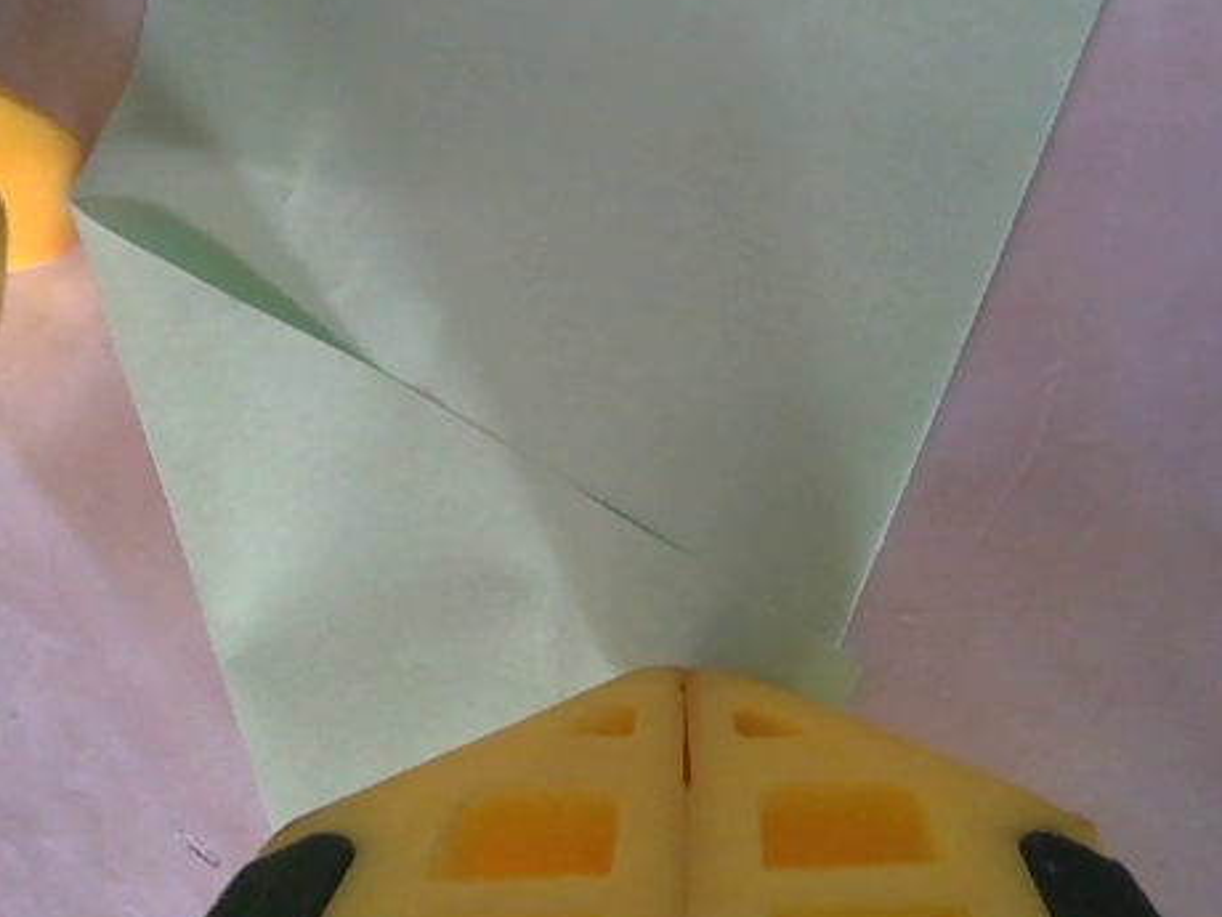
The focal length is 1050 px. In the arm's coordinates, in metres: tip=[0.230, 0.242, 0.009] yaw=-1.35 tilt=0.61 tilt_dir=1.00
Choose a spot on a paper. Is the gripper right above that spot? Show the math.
Paper: pixel (559, 174)
Spot straight below the gripper: (693, 716)
Error right in the picture ≈ -0.013 m
Error up in the picture ≈ 0.050 m
Picture right, in the arm's axes = (cos(yaw), sin(yaw)) = (cos(-1.35), sin(-1.35)) = (0.219, -0.976)
Picture up, in the arm's axes = (-sin(yaw), cos(yaw)) = (0.976, 0.219)
Move = error right * picture right + error up * picture up = -0.013 * (0.219, -0.976) + 0.050 * (0.976, 0.219) = (0.046, 0.024) m
Goal = tip + move = (0.230, 0.242) + (0.046, 0.024) = (0.276, 0.266) m
Distance to move = sqrt(0.046^2 + 0.024^2) = 0.052 m
Lined up (within 0.02 m)? 0.052 >= 0.02, so no
